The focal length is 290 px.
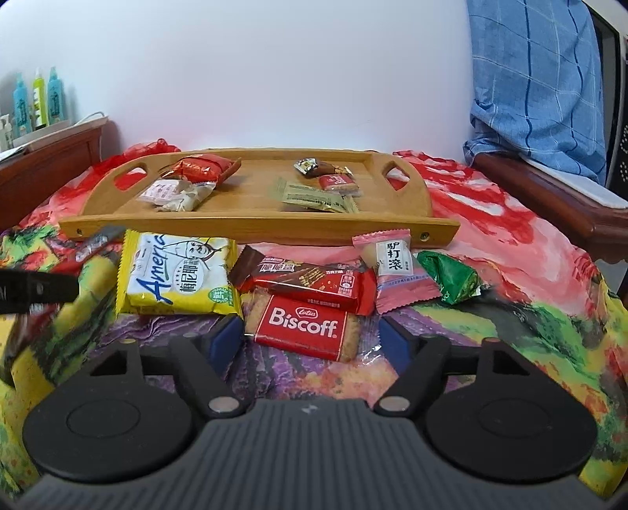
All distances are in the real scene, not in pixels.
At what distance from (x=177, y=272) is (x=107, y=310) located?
0.059 meters

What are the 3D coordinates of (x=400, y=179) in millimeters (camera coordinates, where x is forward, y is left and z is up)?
(372, -120, 94)

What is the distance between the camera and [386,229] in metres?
0.222

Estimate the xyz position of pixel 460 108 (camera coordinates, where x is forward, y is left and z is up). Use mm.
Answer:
(603, -376, 352)

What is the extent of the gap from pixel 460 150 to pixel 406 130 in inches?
6.32

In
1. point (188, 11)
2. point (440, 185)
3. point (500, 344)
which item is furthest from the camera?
point (188, 11)

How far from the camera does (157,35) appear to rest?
0.513m

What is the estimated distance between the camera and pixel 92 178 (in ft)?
1.593

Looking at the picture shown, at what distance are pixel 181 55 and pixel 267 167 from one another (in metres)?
0.464

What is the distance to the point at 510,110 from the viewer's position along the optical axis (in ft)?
1.675

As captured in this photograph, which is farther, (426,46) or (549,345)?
(426,46)

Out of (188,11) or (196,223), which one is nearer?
(196,223)

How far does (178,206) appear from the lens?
0.247m

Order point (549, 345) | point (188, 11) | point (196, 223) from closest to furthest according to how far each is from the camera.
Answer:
point (549, 345)
point (196, 223)
point (188, 11)

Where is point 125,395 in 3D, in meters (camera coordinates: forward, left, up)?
(0.051, 0.043, -0.034)

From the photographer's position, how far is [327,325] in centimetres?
16.1

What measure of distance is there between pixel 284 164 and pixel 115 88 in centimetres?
60.5

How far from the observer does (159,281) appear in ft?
0.558

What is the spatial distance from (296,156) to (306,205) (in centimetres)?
21.1

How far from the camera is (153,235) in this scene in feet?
0.646

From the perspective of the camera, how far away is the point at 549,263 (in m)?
0.233

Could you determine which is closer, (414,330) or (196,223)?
(414,330)

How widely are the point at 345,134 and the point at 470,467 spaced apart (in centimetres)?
69.8
